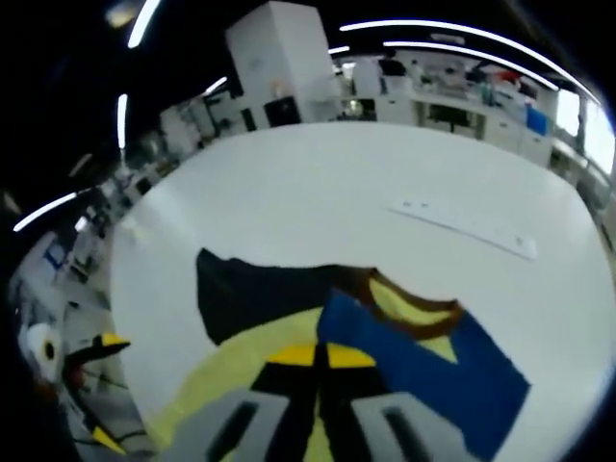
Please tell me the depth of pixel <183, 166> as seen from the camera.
approx. 116cm
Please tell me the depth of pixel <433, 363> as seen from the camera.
approx. 15cm
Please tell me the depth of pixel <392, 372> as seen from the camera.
approx. 15cm
